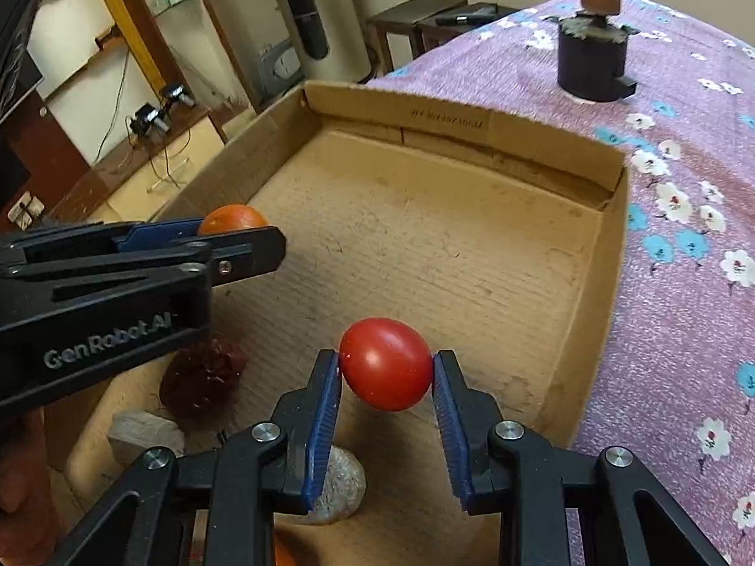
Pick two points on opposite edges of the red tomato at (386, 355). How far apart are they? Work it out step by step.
Actual size: about 2.9 cm
Edge pixels: (386, 318), (386, 410)
Size in the image = 410 - 318 = 92 px
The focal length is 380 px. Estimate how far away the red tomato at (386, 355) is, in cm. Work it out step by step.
Distance = focal length * actual size / size in the image = 380 * 2.9 / 92 = 12.0 cm
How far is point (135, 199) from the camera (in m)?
1.34
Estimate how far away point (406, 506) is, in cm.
11.6
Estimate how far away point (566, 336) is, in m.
0.14
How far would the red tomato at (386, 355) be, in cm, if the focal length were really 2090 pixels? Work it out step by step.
Distance = focal length * actual size / size in the image = 2090 * 2.9 / 92 = 65.9 cm
